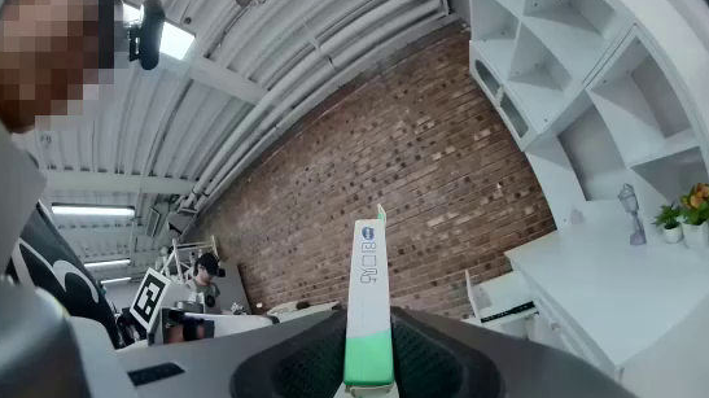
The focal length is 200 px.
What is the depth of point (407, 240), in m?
1.41
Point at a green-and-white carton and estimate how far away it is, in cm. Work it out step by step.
Position in the image: (368, 298)
Edge pixels: (348, 298), (389, 296)
Span in the image = sqrt((389 - 348)^2 + (298 - 296)^2) = 41 px
Physical span: about 2.3 cm
Depth = focal length * physical span / span in the image = 200 * 2.3 / 41 = 11.2 cm
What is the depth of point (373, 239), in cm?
13.2
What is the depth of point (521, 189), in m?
1.08
